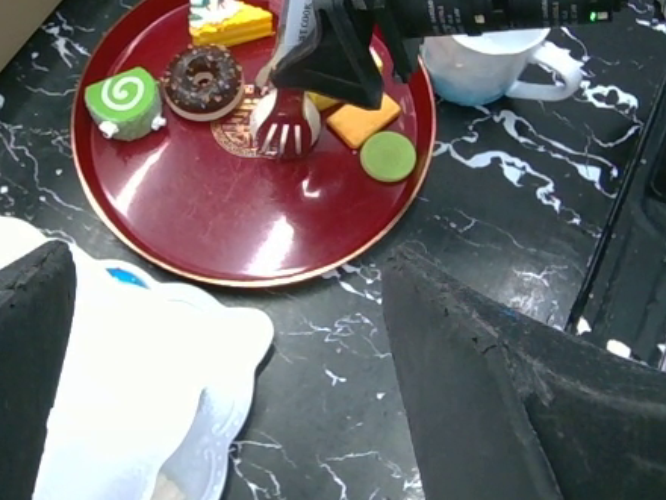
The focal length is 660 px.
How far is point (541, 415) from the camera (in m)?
0.07
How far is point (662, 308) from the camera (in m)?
0.49
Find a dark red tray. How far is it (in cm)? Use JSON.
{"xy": [250, 221], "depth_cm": 52.9}
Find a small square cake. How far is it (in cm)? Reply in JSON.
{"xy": [227, 21], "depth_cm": 57.0}
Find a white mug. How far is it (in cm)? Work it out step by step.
Location: (473, 64)
Endpoints: (428, 72), (578, 63)
Span in the image = √((578 - 428)² + (72 - 63)²) = 150 px
Actual span ≈ 11.0 cm
Distance = focal length × actual span / span in the image = 660 × 11.0 / 150 = 48.4 cm
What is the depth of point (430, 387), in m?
0.11
